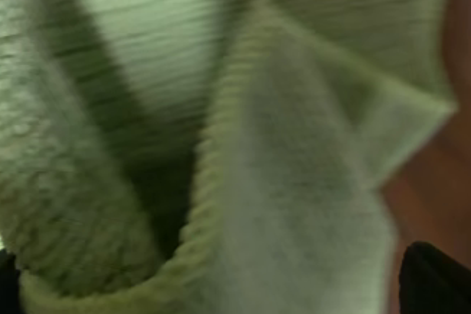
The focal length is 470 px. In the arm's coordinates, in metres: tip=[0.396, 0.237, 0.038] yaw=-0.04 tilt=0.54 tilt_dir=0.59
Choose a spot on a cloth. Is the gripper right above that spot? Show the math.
Cloth: pixel (131, 92)
Where the gripper would land: (154, 212)
Gap right in the picture ≈ -0.006 m
Gap up in the picture ≈ 0.034 m
Picture right, in the arm's axes = (cos(yaw), sin(yaw)) = (cos(-0.04), sin(-0.04)) = (0.999, -0.040)
Picture up, in the arm's axes = (-sin(yaw), cos(yaw)) = (0.040, 0.999)
Move = gap right × picture right + gap up × picture up = -0.006 × (0.999, -0.040) + 0.034 × (0.040, 0.999) = (-0.005, 0.034) m
Target = tip + move = (0.396, 0.237) + (-0.005, 0.034) = (0.391, 0.271) m
Length of the move = √((-0.005)² + 0.034²) = 0.034 m
Lined up (within 0.02 m)? 0.034 ≥ 0.02, so no
